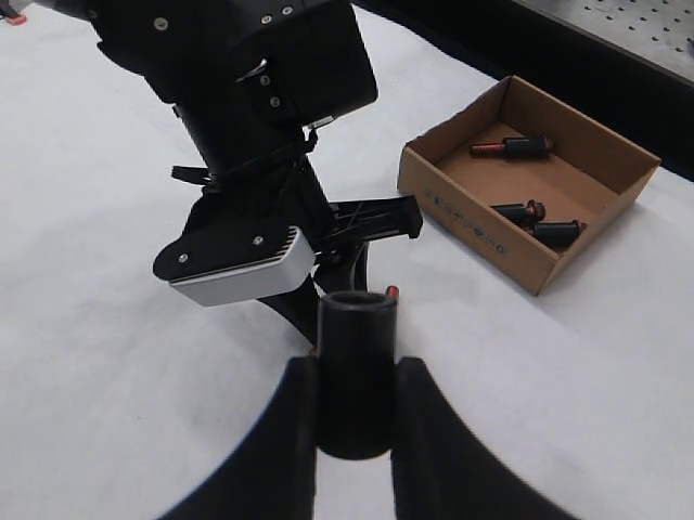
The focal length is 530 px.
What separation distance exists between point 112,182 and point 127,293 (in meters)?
0.111

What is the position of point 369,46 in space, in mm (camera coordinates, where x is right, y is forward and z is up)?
(16, 564, 201)

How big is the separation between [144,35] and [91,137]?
298 millimetres

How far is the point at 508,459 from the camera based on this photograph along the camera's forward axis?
12.97 inches

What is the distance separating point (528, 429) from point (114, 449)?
25.7 centimetres

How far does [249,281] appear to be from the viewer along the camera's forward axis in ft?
0.744

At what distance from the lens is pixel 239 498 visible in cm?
6.8

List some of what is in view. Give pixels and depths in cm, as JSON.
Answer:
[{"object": "held sleeve", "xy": [356, 325], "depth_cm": 11.1}]

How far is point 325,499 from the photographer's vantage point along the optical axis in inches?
12.37

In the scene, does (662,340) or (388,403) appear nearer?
(388,403)

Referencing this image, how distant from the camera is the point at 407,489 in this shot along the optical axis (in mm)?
88

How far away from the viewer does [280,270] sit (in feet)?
0.716

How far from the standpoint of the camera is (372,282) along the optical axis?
0.399 m

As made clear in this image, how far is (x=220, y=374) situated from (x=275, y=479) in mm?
299

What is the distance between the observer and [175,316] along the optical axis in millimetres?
379

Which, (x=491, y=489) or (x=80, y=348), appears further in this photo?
(x=80, y=348)

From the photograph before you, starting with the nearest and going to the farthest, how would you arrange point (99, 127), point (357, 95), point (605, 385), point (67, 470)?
point (357, 95) < point (67, 470) < point (605, 385) < point (99, 127)

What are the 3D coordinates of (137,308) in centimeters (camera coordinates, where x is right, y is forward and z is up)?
(-15.5, 38.2, -5.1)
